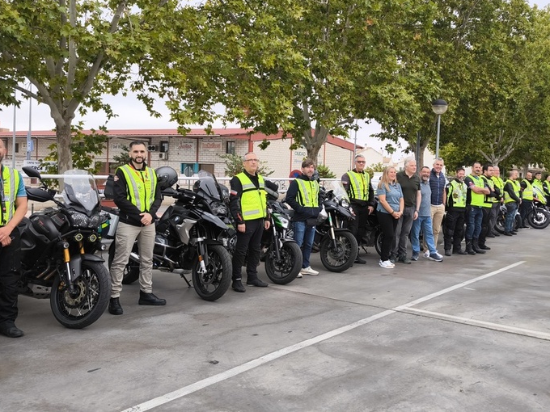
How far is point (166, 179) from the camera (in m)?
6.68
